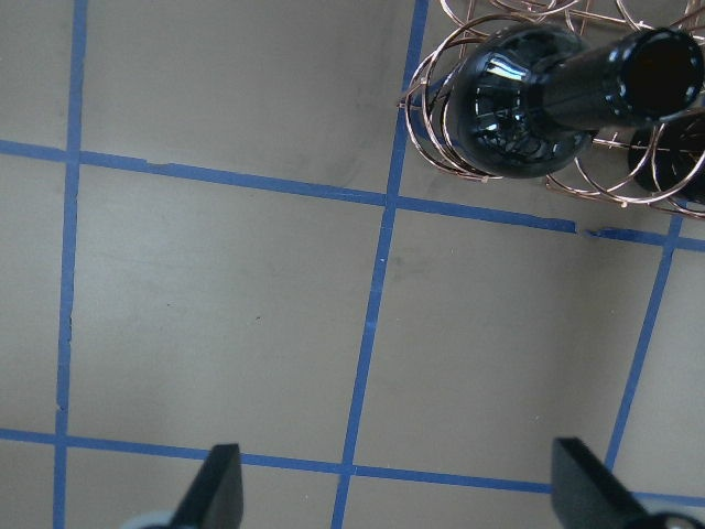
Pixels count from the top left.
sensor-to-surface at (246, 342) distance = 423 mm
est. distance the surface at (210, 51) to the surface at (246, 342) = 228 mm
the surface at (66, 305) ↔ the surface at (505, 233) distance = 359 mm
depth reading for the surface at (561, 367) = 443 mm
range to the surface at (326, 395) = 436 mm
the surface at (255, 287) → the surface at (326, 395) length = 112 mm
